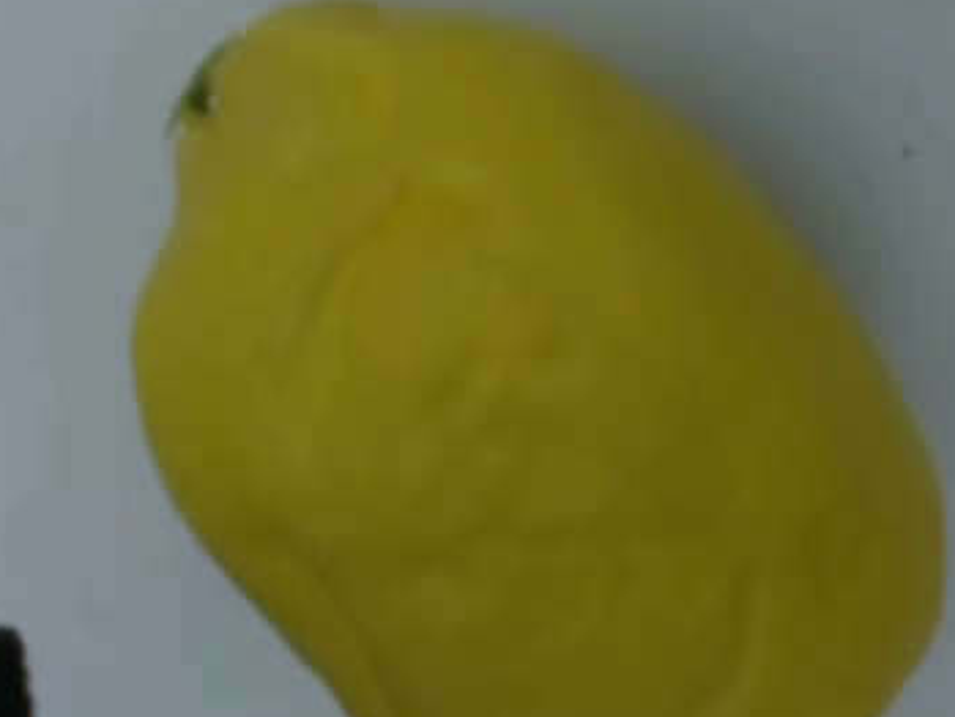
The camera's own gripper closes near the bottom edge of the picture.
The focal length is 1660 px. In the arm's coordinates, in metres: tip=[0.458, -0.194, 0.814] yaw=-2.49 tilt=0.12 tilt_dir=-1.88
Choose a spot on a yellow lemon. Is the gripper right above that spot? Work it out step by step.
Yellow lemon: at (529, 439)
Going straight down, the gripper lands at: (549, 526)
Offset right in the image ≈ -0.001 m
Offset up in the image ≈ 0.007 m
Image right, in the arm's axes = (cos(yaw), sin(yaw)) = (cos(-2.49), sin(-2.49)) = (-0.795, -0.606)
Image up, in the arm's axes = (-sin(yaw), cos(yaw)) = (0.606, -0.795)
Move = offset right × image right + offset up × image up = -0.001 × (-0.795, -0.606) + 0.007 × (0.606, -0.795) = (0.005, -0.005) m
Goal = tip + move = (0.458, -0.194) + (0.005, -0.005) = (0.463, -0.199) m
Distance to move = √(0.005² + (-0.005)²) = 0.007 m
Lined up (within 0.02 m)? 0.007 < 0.02, so yes
